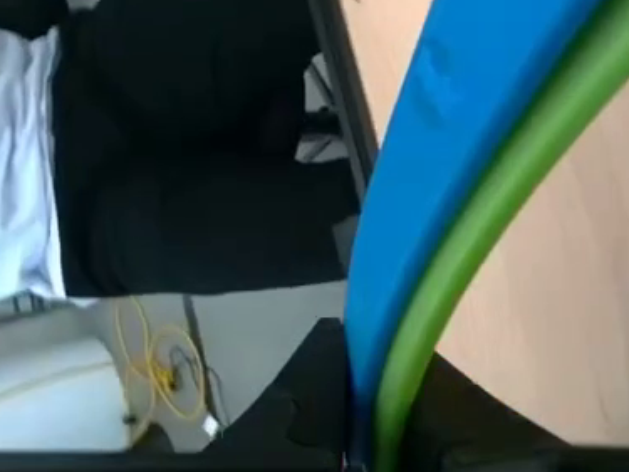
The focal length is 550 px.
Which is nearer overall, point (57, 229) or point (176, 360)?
point (57, 229)

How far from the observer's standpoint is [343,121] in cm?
27.2

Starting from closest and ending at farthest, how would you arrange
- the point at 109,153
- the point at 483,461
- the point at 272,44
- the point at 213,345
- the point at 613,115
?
the point at 483,461 → the point at 613,115 → the point at 272,44 → the point at 109,153 → the point at 213,345

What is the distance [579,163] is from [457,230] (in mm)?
155

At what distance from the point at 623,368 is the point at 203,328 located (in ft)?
6.285

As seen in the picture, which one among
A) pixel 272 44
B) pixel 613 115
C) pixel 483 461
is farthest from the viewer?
pixel 272 44

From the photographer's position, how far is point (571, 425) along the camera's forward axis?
0.209m

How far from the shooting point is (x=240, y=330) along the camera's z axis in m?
1.834

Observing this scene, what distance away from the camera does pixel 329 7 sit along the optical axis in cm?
26.8

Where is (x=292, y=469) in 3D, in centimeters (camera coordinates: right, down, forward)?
(-0.1, 1.5, 3.4)

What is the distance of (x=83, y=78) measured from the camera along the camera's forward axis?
0.667 meters

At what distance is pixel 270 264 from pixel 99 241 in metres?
0.223

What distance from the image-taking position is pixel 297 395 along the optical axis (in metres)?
0.071

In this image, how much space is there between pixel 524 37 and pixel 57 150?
699 millimetres

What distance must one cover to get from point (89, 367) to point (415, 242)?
2634mm

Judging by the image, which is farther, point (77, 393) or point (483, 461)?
point (77, 393)

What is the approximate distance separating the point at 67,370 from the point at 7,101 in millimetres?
1980

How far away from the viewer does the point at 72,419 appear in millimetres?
2349

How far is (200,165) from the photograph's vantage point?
2.104 ft

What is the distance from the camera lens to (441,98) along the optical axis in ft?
0.218

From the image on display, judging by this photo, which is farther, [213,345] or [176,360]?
[176,360]

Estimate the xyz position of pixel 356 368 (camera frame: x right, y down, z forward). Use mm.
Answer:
(6, 20, 81)

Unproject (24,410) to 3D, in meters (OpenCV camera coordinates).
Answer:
(-1.234, 0.742, 2.229)
